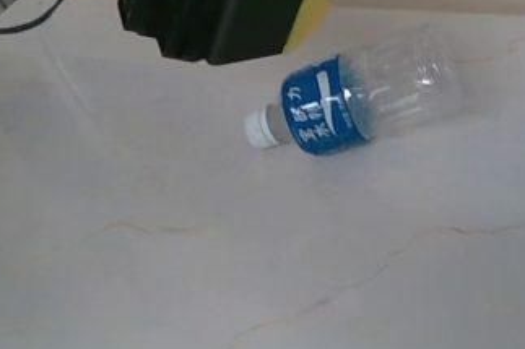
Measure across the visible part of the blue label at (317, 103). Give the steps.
Physical span ≈ 6.4 cm
Edge pixels: (305, 68), (335, 152)
Span in the image = √((335 − 305)² + (152 − 68)²) = 89 px
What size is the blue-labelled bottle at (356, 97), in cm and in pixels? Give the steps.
Physical span ≈ 16.3 cm
Edge pixels: (246, 133), (458, 65)
Span in the image = √((458 − 246)² + (133 − 65)²) = 223 px
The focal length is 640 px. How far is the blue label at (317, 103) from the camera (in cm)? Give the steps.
Depth = focal length × physical span / span in the image = 640 × 6.4 / 89 = 46.0 cm
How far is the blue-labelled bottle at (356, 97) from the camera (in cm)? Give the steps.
Depth = focal length × physical span / span in the image = 640 × 16.3 / 223 = 46.8 cm
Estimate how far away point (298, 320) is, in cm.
39.2
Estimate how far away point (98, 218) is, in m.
0.504
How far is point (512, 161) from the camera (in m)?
0.431
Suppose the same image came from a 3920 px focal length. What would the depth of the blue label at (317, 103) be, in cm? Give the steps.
Depth = focal length × physical span / span in the image = 3920 × 6.4 / 89 = 281.9 cm
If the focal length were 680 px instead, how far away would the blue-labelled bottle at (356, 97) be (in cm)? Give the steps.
Depth = focal length × physical span / span in the image = 680 × 16.3 / 223 = 49.7 cm
